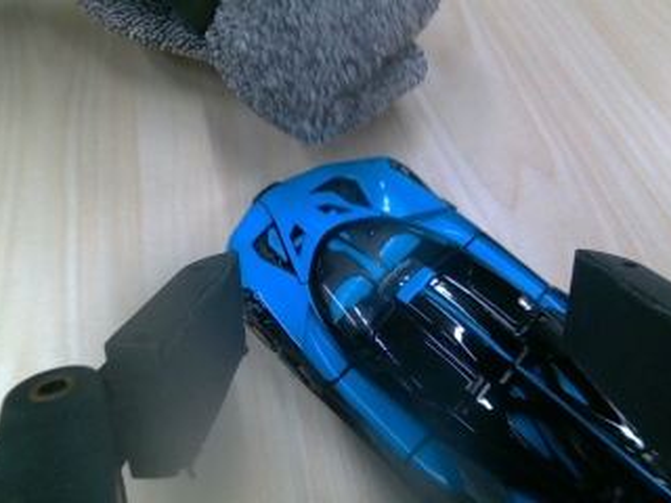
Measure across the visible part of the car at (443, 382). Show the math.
Real span ≈ 6.0 cm
Endpoints: (379, 451), (542, 279)
Span in the image = sqrt((542 - 379)^2 + (451 - 279)^2) = 237 px
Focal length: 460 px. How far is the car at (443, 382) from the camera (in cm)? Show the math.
Distance from the camera = focal length * real span / span in the image = 460 * 6.0 / 237 = 11.6 cm
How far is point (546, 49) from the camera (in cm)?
20.9
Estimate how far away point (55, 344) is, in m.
0.141
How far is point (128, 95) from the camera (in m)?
0.195
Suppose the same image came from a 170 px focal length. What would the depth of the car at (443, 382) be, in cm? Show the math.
Distance from the camera = focal length * real span / span in the image = 170 * 6.0 / 237 = 4.3 cm
